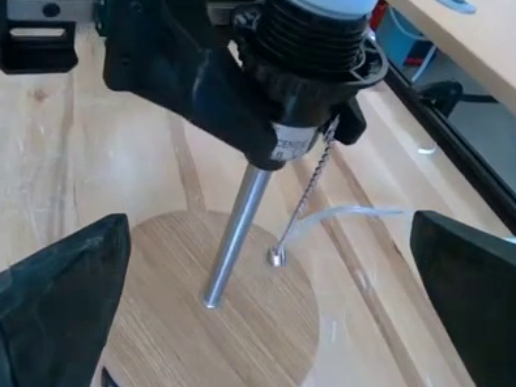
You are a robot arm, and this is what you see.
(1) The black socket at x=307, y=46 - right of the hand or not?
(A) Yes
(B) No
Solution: A
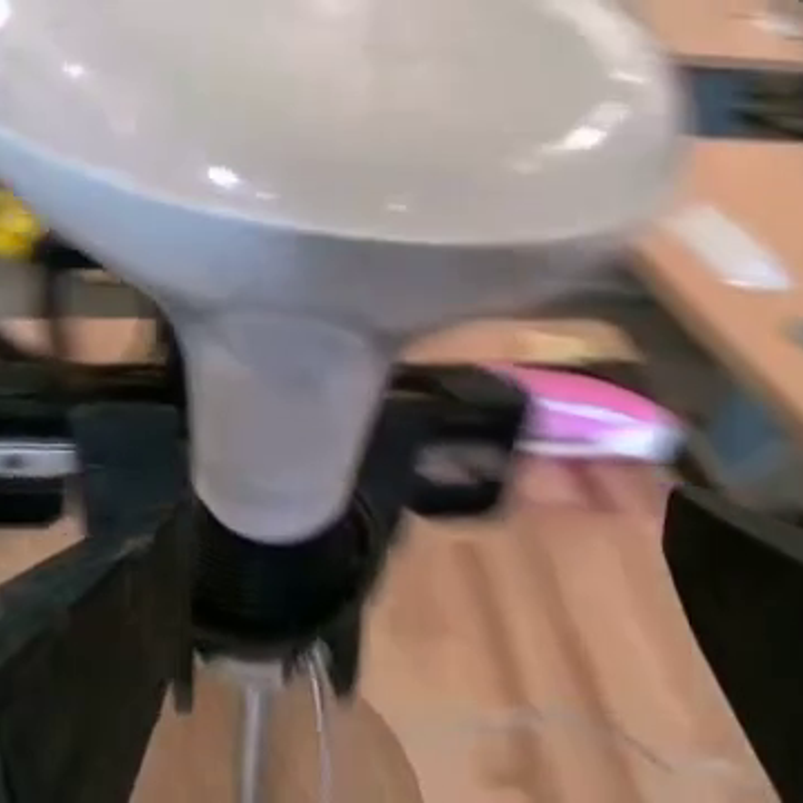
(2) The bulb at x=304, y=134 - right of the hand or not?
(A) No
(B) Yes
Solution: A
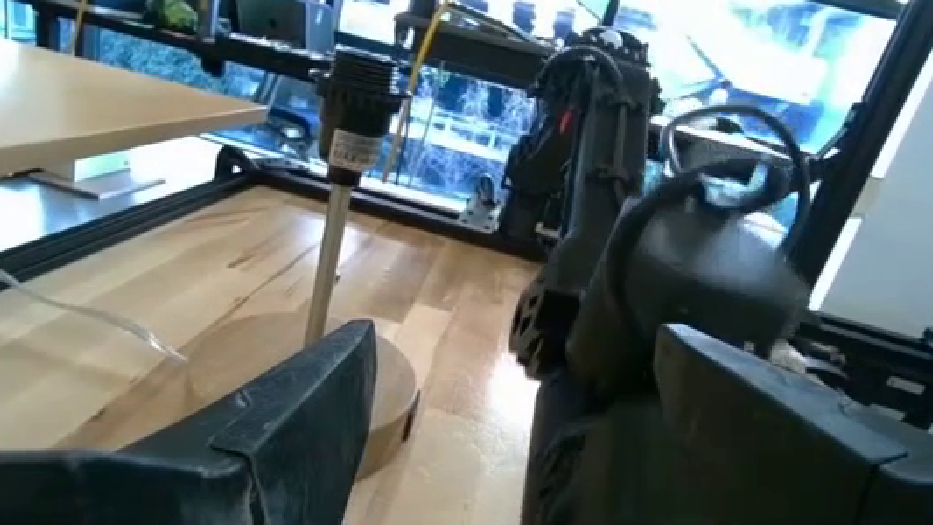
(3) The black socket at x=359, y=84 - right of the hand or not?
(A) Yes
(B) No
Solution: B
